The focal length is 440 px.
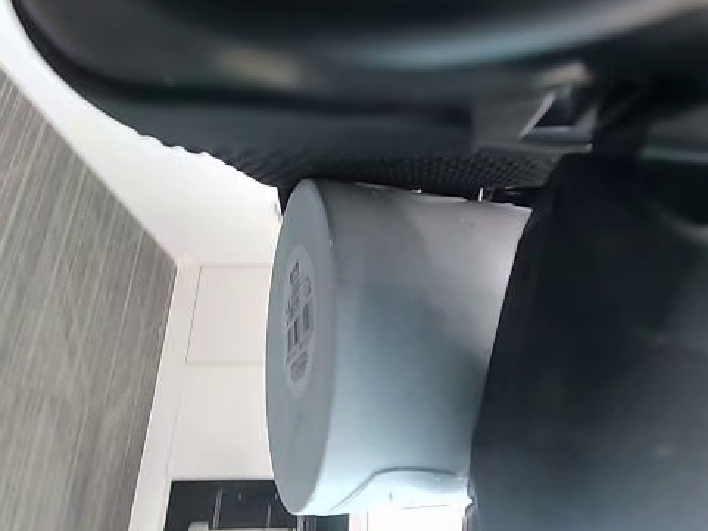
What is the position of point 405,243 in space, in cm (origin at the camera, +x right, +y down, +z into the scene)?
(0.9, -0.4, 7.5)

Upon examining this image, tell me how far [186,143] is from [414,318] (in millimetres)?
43

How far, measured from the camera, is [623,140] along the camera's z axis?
50 millimetres

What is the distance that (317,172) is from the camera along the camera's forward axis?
82 millimetres

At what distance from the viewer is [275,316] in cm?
10.2

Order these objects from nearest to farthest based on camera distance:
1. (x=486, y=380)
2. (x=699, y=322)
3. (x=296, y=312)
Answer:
(x=699, y=322) → (x=486, y=380) → (x=296, y=312)

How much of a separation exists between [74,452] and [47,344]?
35.6 centimetres

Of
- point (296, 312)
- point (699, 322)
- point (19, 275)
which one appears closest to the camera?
point (699, 322)

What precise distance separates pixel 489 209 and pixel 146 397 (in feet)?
5.617

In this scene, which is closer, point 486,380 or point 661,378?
point 661,378

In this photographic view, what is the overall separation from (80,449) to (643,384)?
1678 mm

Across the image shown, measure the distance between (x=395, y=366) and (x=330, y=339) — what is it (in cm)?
1.1

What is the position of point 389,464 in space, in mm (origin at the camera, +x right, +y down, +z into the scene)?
(6, 32, 67)

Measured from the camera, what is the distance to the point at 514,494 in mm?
54

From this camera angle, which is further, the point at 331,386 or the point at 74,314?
the point at 74,314

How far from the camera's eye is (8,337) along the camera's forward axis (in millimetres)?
1138

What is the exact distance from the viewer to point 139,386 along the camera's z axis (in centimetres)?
156.2

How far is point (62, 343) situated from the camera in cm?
131.7

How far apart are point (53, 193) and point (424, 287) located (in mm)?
1493

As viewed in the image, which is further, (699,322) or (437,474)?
(437,474)

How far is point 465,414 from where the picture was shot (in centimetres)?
6.7

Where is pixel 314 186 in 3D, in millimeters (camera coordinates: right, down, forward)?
(-7, -14, 82)

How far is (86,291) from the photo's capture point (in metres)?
1.416
